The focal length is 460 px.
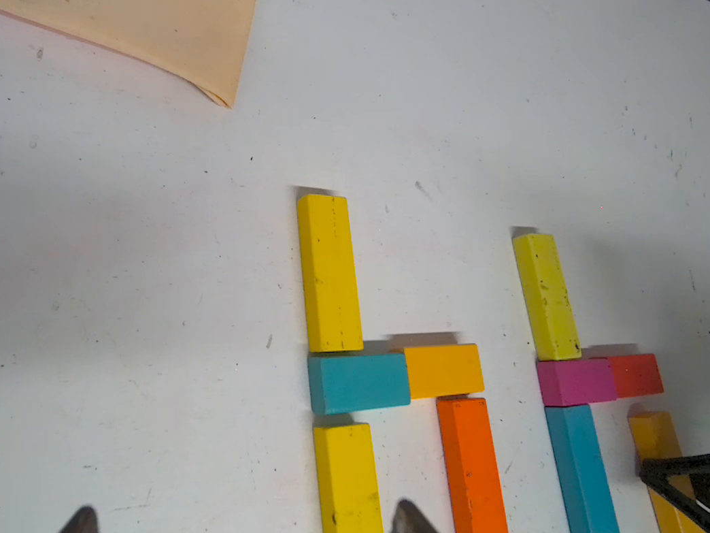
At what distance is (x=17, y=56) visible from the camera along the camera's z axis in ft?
0.696

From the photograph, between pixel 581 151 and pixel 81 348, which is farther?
pixel 581 151

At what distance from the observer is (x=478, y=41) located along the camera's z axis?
44.8cm

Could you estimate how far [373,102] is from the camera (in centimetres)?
35.6

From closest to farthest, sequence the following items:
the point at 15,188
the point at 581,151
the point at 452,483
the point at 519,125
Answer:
the point at 15,188, the point at 452,483, the point at 519,125, the point at 581,151

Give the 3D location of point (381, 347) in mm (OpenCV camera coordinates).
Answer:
(13, 48, 307)

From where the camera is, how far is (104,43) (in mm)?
227

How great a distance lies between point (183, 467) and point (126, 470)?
0.028 meters

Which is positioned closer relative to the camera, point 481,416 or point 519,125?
point 481,416

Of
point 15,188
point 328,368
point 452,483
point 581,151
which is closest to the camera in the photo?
point 15,188

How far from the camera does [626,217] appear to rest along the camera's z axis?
0.503m

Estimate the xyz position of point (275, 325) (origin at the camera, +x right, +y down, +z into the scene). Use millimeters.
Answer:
(-48, 32, 267)

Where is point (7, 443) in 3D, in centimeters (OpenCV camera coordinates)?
(-15.5, 7.5, 17.5)

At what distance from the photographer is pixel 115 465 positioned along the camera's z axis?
0.655 ft

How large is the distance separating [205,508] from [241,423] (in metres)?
0.043

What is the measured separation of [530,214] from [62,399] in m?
0.375

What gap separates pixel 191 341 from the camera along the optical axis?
0.235 meters

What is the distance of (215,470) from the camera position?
0.227 metres

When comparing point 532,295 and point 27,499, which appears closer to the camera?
point 27,499

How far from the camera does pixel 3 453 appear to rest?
0.173 metres

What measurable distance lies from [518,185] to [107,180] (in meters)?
0.332

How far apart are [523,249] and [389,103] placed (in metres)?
0.148

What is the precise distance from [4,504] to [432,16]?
0.445 m
